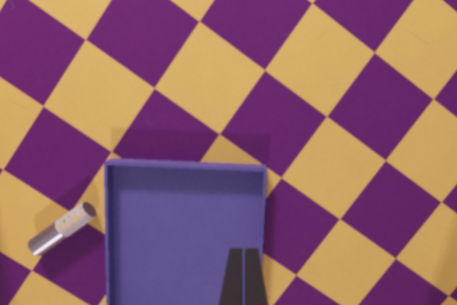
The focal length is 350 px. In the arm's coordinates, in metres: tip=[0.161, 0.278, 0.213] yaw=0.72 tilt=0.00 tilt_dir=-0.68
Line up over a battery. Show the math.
Battery: pixel (62, 228)
Going straight down, the gripper lands at: (244, 184)
Gap right in the image ~ -0.130 m
Gap up in the image ~ -0.030 m
Image right, in the arm's axes = (cos(yaw), sin(yaw)) = (cos(0.72), sin(0.72)) = (0.752, 0.659)
Image up, in the arm's axes = (-sin(yaw), cos(yaw)) = (-0.659, 0.752)
Move = gap right * image right + gap up * image up = -0.130 * (0.752, 0.659) + (-0.030) * (-0.659, 0.752) = (-0.078, -0.108) m
New position = tip + move = (0.161, 0.278) + (-0.078, -0.108) = (0.083, 0.170) m
Length of the move = sqrt((-0.078)**2 + (-0.108)**2) = 0.133 m
Lined up before moving (within 0.02 m)? 0.133 >= 0.02, so no
